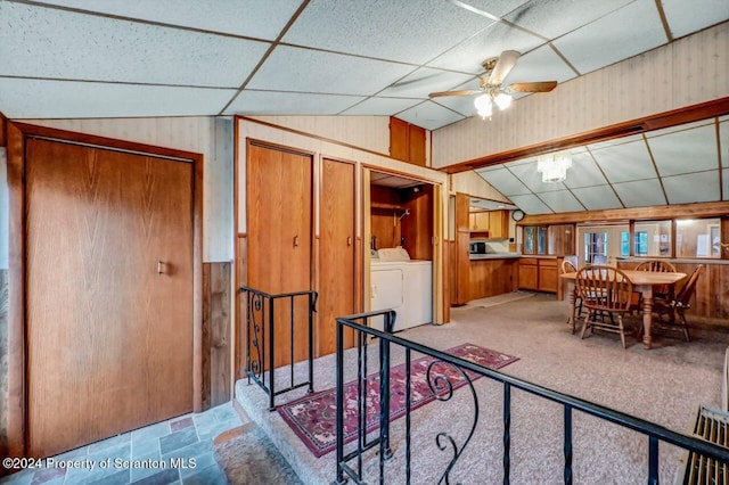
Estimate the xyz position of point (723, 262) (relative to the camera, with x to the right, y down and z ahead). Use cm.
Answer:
(526, 29, 448)

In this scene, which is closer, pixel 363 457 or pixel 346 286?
pixel 363 457

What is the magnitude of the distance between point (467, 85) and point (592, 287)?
272 cm

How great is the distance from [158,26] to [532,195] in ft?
21.8

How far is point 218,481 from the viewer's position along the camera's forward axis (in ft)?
5.73

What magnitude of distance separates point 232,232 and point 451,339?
2623 millimetres

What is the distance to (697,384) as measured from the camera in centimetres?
237

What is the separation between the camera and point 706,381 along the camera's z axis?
241 centimetres

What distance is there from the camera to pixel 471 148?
362 cm

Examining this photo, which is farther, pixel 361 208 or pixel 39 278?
pixel 361 208

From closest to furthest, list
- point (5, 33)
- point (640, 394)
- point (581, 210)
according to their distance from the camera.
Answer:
point (5, 33)
point (640, 394)
point (581, 210)

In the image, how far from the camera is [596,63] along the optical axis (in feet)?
7.99

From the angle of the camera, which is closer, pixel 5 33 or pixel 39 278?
pixel 5 33

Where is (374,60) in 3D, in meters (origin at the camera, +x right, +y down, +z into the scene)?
(0.06, -1.14, 1.92)

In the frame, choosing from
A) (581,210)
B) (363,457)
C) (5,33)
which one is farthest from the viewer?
(581,210)

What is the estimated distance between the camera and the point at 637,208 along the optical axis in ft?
17.9

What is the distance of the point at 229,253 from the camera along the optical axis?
245 cm

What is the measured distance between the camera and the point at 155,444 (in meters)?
2.02

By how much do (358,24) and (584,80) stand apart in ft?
7.47

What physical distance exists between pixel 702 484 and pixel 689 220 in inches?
218

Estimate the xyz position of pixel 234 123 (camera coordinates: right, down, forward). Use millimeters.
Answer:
(-1040, -949, 2438)

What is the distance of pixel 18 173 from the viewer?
5.79 ft

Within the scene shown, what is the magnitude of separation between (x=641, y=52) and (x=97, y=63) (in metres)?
3.46
